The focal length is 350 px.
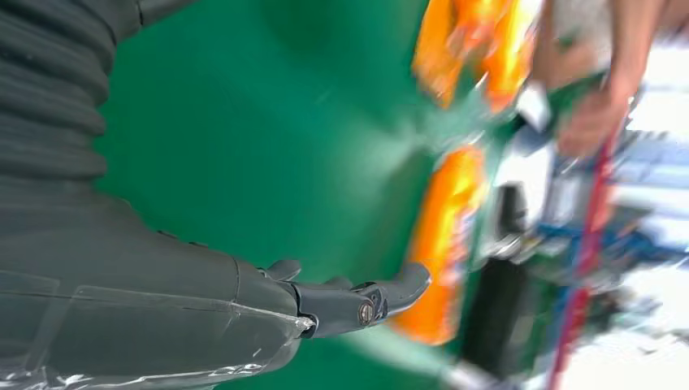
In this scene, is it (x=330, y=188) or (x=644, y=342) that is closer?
(x=330, y=188)

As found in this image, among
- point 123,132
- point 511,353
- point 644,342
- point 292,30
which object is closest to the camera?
point 123,132

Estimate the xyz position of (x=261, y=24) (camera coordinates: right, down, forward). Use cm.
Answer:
(-6.4, -13.4, 26.6)

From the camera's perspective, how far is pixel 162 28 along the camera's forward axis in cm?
21.3

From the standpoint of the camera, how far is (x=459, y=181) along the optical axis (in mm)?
478

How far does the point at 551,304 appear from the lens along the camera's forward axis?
86.30 inches

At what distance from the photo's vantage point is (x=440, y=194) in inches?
18.80

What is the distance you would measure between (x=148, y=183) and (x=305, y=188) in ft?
0.462

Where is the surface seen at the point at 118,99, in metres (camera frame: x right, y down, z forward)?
(-0.132, -0.058, 0.202)

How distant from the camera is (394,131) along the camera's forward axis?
1.429 feet

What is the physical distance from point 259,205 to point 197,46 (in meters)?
0.127

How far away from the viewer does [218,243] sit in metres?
0.270

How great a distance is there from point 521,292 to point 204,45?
75.2 cm

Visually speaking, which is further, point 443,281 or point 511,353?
point 511,353

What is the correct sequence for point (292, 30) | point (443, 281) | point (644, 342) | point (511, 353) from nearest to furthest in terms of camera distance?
point (292, 30), point (443, 281), point (511, 353), point (644, 342)

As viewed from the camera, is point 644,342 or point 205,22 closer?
point 205,22

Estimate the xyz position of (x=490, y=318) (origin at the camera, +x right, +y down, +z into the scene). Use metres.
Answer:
(0.297, 0.244, 0.709)

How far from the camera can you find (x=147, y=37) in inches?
8.18

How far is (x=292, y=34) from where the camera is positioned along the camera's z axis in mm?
291

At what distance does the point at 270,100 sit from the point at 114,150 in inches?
4.79

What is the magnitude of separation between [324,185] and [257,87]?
12.0cm

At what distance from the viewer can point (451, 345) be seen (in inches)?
28.51
